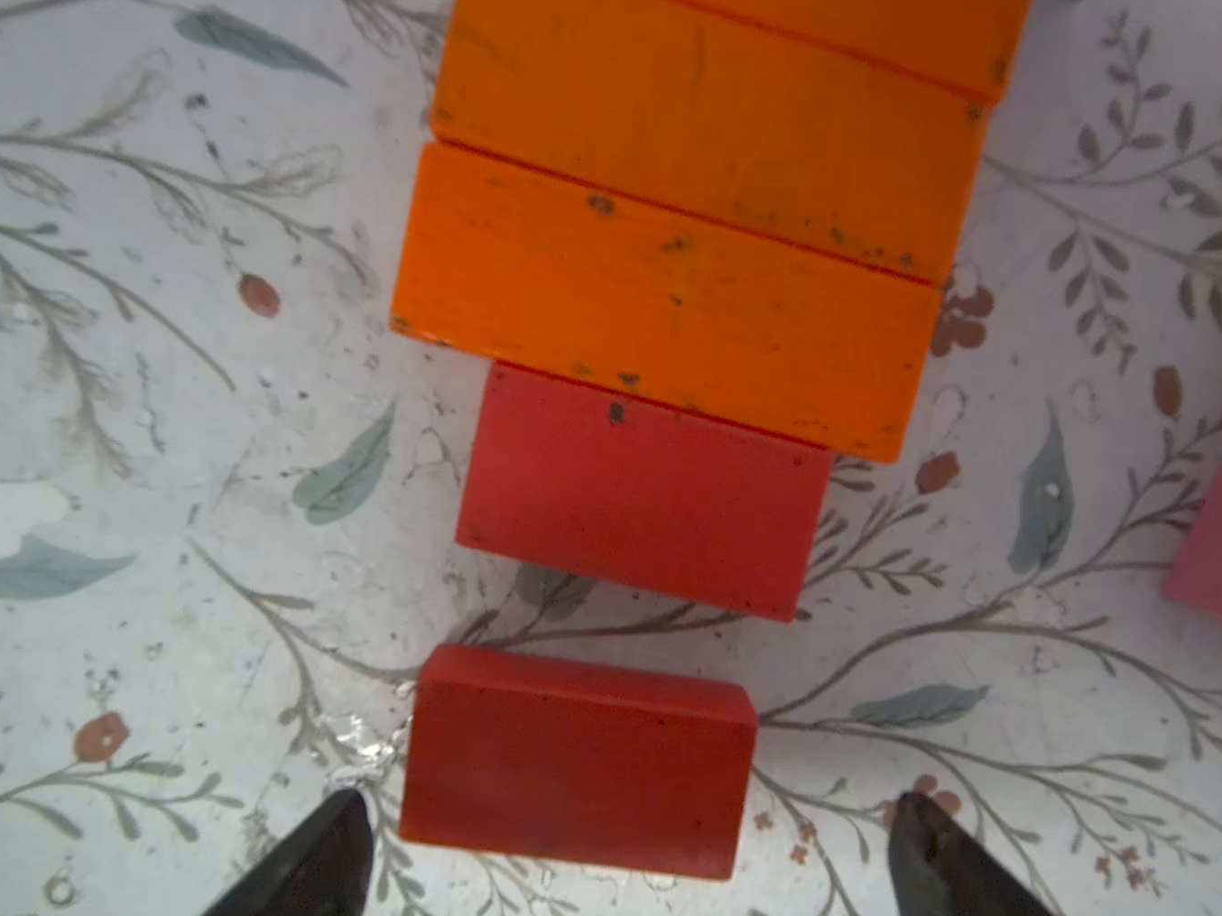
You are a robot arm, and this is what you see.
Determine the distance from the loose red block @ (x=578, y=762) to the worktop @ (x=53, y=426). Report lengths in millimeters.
roughly 111 mm
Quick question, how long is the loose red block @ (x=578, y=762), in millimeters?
roughly 60 mm
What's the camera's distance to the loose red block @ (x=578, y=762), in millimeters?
roughly 107 mm
